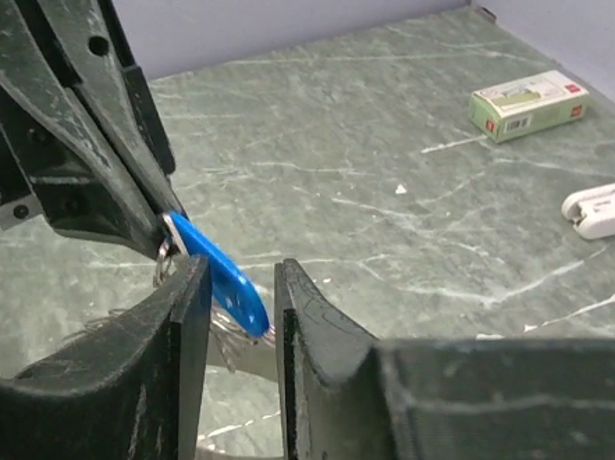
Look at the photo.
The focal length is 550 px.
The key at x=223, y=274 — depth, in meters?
approximately 0.148 m
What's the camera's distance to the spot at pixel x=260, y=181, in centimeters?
approximately 57.8 cm
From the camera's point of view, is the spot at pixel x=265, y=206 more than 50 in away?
nope
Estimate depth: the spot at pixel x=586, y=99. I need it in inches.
approximately 23.8 in
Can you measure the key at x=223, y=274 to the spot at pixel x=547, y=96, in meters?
approximately 0.550 m
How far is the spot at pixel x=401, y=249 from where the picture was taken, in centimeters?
approximately 50.8 cm
